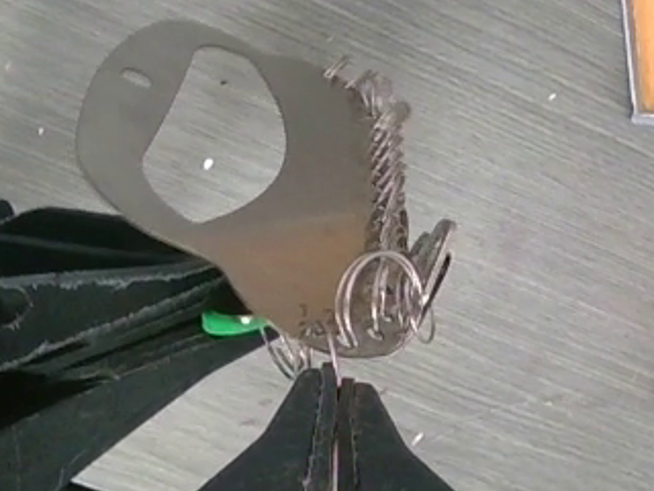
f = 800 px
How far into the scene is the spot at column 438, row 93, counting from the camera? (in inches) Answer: Roughly 15.6 inches.
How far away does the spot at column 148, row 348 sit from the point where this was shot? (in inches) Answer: About 6.9 inches.
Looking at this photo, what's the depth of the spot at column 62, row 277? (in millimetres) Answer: The depth is 161 millimetres.
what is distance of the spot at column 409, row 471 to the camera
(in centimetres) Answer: That's 9.4 centimetres.
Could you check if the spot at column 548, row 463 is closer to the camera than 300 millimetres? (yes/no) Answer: no
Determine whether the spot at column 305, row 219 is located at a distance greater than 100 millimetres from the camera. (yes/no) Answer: yes
